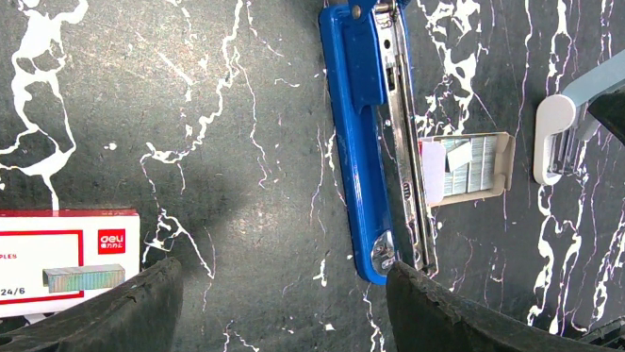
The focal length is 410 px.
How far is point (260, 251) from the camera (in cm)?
20.6
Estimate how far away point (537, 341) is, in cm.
7.5
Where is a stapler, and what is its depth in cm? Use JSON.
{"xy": [362, 24], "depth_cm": 17.9}
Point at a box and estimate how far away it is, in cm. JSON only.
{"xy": [9, 263], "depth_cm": 14.1}
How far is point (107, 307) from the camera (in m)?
0.097
